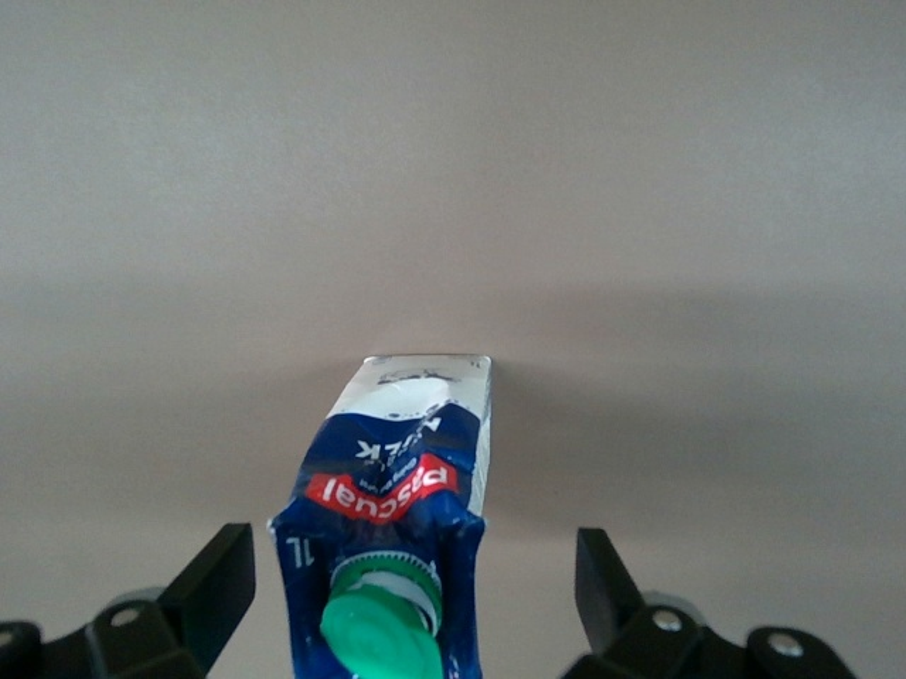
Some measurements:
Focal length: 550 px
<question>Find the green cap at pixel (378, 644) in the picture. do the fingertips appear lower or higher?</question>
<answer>higher</answer>
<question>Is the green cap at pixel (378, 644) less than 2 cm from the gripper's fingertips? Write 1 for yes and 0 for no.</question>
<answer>0</answer>
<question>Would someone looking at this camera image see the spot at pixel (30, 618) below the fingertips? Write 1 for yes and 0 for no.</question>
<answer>1</answer>
